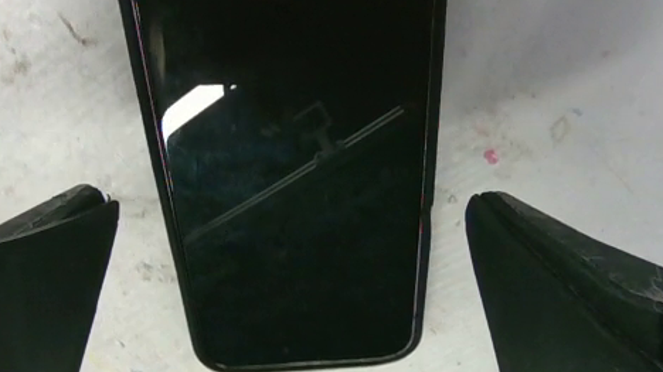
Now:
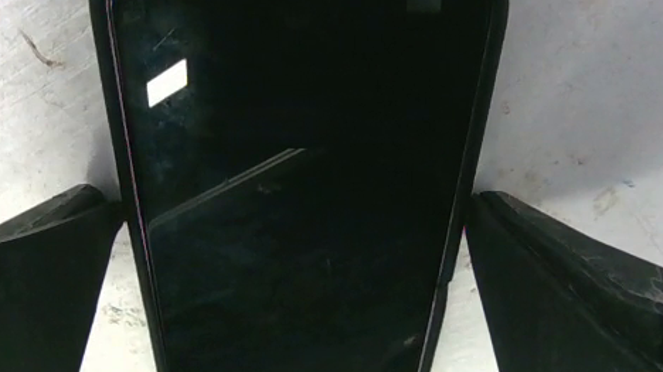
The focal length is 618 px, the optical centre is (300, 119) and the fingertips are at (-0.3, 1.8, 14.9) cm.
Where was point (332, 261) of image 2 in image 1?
[329, 196]
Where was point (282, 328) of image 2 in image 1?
[291, 265]
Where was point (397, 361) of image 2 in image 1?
[396, 295]
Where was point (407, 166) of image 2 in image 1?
[383, 104]
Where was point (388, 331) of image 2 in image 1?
[384, 263]
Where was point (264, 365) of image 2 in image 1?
[279, 303]
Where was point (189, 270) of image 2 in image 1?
[208, 214]
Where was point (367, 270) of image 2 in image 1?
[360, 203]
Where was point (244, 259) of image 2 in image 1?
[254, 198]
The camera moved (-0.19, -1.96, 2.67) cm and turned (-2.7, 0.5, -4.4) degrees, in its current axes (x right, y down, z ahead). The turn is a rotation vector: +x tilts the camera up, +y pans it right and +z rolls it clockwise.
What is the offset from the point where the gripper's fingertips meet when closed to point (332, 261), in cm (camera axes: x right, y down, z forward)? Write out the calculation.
Match in image 1: (329, 196)
Lens distortion: small
Without the rotation = (329, 196) rotated by (2.7, -0.5, 4.4) degrees = (319, 168)
Parallax in y = 168 - 261 = -93 px
Pixels from centre = 168 - 119 = 49 px
Depth = (focal length * move down - pixels from centre * move ahead) / parallax = (618 * (-1.96) - 49 * 2.67) / (-93) = (-1211.28 - 130.83) / (-93) = -1342.11 / (-93) = 14.4 cm
Right of the camera = (x - centre x) * depth / focal length = (332 - 300) * 14.4 / 618 = 0.7 cm
Down from the camera = (y - centre y) * depth / focal length = (261 - 119) * 14.4 / 618 = 3.3 cm
From the fingertips = (right, down, depth) - fingertips = (0.7, 3.3, 14.4) - (-0.3, 1.8, 14.9) = (1.0, 1.5, -0.5) cm
Between the fingers? yes
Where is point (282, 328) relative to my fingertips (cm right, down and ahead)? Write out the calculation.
Match in image 1: (291, 265)
Lens distortion: small
Without the rotation = (291, 265) rotated by (2.7, -0.5, 4.4) degrees = (276, 233)
Parallax in y = 233 - 328 = -95 px
Pixels from centre = 233 - 119 = 114 px
Depth = (focal length * move down - pixels from centre * move ahead) / parallax = (618 * (-1.96) - 114 * 2.67) / (-95) = (-1211.28 - 304.38) / (-95) = -1515.66 / (-95) = 16.0 cm
Right of the camera = (x - centre x) * depth / focal length = (282 - 300) * 16.0 / 618 = -0.5 cm
Down from the camera = (y - centre y) * depth / focal length = (328 - 119) * 16.0 / 618 = 5.4 cm
From the fingertips = (right, down, depth) - fingertips = (-0.5, 5.4, 16.0) - (-0.3, 1.8, 14.9) = (-0.2, 3.6, 1.1) cm
Between the fingers? no
